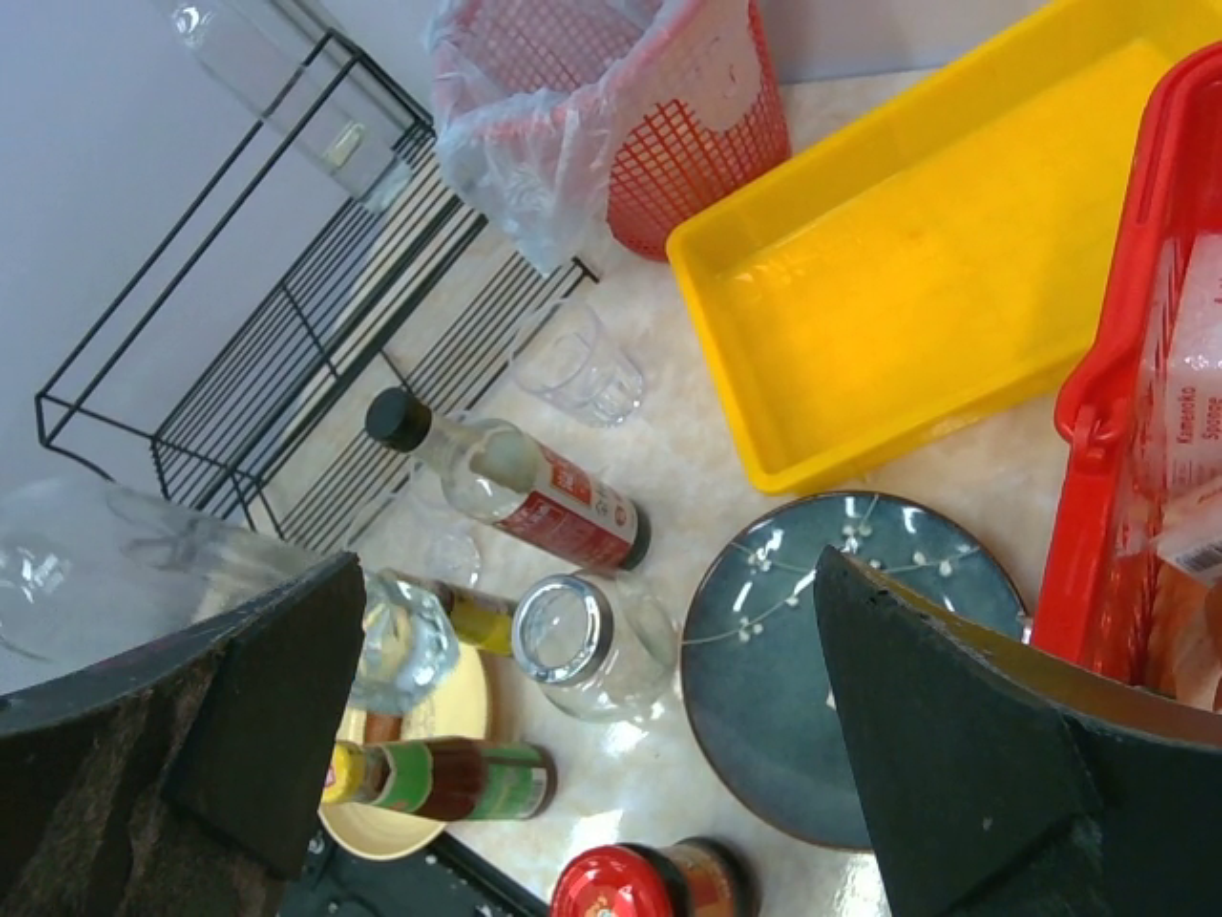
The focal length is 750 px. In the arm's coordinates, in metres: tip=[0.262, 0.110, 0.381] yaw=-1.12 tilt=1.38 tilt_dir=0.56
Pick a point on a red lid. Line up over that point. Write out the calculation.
Red lid: pixel (608, 879)
Going straight down, the gripper lands at: (910, 749)
Gap right in the image ≈ -0.129 m
Gap up in the image ≈ -0.065 m
Image right, in the arm's axes = (cos(yaw), sin(yaw)) = (cos(-1.12), sin(-1.12)) = (0.436, -0.900)
Image up, in the arm's axes = (-sin(yaw), cos(yaw)) = (0.900, 0.436)
Move = gap right × image right + gap up × image up = -0.129 × (0.436, -0.900) + (-0.065) × (0.900, 0.436) = (-0.115, 0.088) m
New position = tip + move = (0.262, 0.110) + (-0.115, 0.088) = (0.147, 0.198) m
Distance to move = √((-0.115)² + 0.088²) = 0.145 m
Lined up already (within 0.02 m)? 0.145 ≥ 0.02, so no
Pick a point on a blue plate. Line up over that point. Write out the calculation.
Blue plate: pixel (757, 692)
Going straight down, the gripper lands at: (910, 749)
Gap right in the image ≈ -0.087 m
Gap up in the image ≈ 0.039 m
Image right, in the arm's axes = (cos(yaw), sin(yaw)) = (cos(-1.12), sin(-1.12)) = (0.436, -0.900)
Image up, in the arm's axes = (-sin(yaw), cos(yaw)) = (0.900, 0.436)
Move = gap right × image right + gap up × image up = -0.087 × (0.436, -0.900) + 0.039 × (0.900, 0.436) = (-0.003, 0.095) m
New position = tip + move = (0.262, 0.110) + (-0.003, 0.095) = (0.259, 0.205) m
Distance to move = √((-0.003)² + 0.095²) = 0.095 m
Lined up already (within 0.02 m)? 0.095 ≥ 0.02, so no
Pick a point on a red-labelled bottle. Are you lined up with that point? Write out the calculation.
Red-labelled bottle: pixel (503, 478)
Going straight down, the gripper lands at: (910, 749)
Gap right in the image ≈ -0.181 m
Gap up in the image ≈ 0.148 m
Image right, in the arm's axes = (cos(yaw), sin(yaw)) = (cos(-1.12), sin(-1.12)) = (0.436, -0.900)
Image up, in the arm's axes = (-sin(yaw), cos(yaw)) = (0.900, 0.436)
Move = gap right × image right + gap up × image up = -0.181 × (0.436, -0.900) + 0.148 × (0.900, 0.436) = (0.054, 0.227) m
New position = tip + move = (0.262, 0.110) + (0.054, 0.227) = (0.316, 0.337) m
Distance to move = √(0.054² + 0.227²) = 0.233 m
Lined up (within 0.02 m)? 0.233 ≥ 0.02, so no
